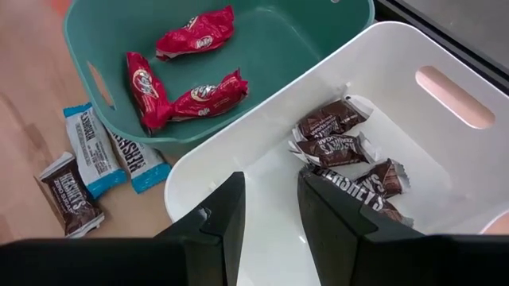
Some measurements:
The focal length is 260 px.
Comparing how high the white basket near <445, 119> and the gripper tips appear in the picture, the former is higher.
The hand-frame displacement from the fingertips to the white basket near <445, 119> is 12.9 centimeters to the right, 0.5 centimeters up and 8.5 centimeters forward.
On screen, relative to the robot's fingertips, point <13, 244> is lower.
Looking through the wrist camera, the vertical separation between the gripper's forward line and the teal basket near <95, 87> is 3.0 centimeters up.
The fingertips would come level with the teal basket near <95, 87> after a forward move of 7.5 centimeters.
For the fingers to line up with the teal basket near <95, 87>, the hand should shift 11.4 centimeters to the left.
